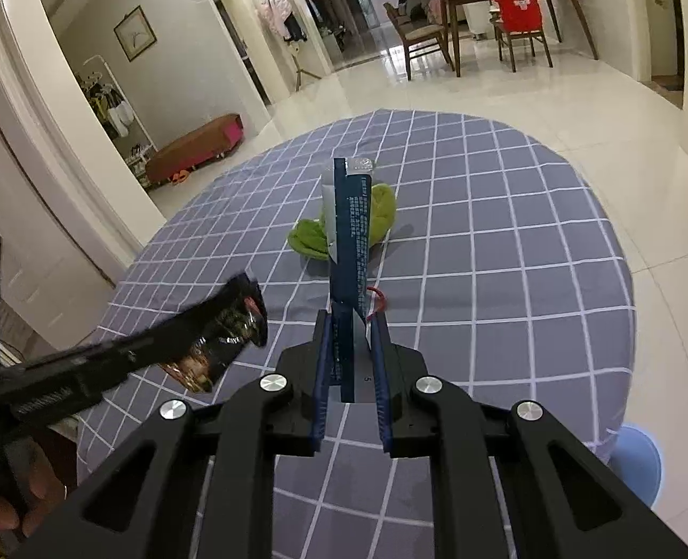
Q1. Let me check the distance from the table @ column 510, row 257 to the spot at pixel column 210, row 86.
A1. 331.3 centimetres

Q2. I'd like the distance from the camera to the tall blue packet @ column 353, row 252.
A2. 10.9 centimetres

Q3. Which lies at the greater depth: the spot at pixel column 209, row 247 or the table @ column 510, row 257?
A3. The spot at pixel column 209, row 247

Q4. The crumpled wrapper @ column 201, row 364: less than 23 centimetres from camera? Answer yes or no.
A4. Yes

Q5. What depth would a depth sensor at the camera report for the spot at pixel column 291, row 7?
A5. 291.3 centimetres

Q6. Estimate the true distance between the crumpled wrapper @ column 201, row 364 and the tall blue packet @ column 353, row 252.
A6. 11.8 centimetres

